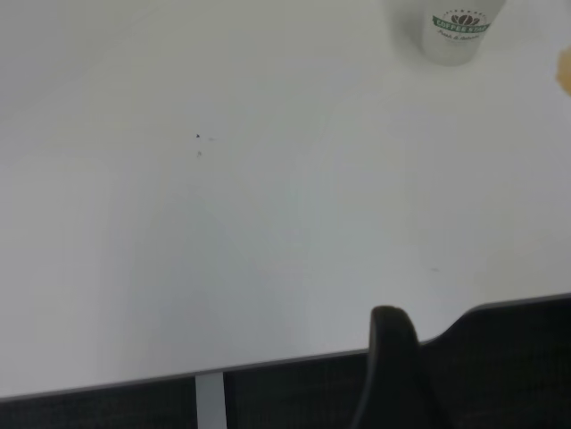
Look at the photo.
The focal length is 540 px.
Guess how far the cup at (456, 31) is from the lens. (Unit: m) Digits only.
0.545
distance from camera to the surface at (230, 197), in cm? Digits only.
53.4
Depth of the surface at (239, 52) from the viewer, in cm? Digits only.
60.7
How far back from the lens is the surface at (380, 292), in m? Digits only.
0.491
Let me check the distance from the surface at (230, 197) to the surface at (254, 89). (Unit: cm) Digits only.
13.0
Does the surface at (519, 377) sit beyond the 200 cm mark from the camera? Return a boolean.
false
